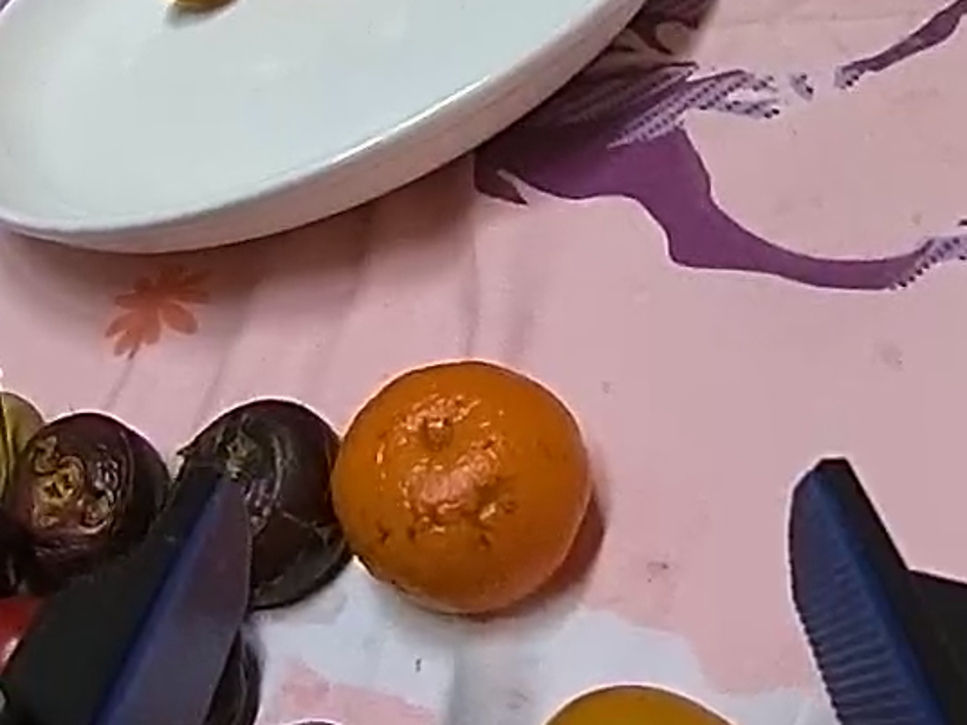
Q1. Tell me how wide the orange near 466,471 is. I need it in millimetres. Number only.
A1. 43

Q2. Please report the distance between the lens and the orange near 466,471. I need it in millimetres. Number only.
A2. 179

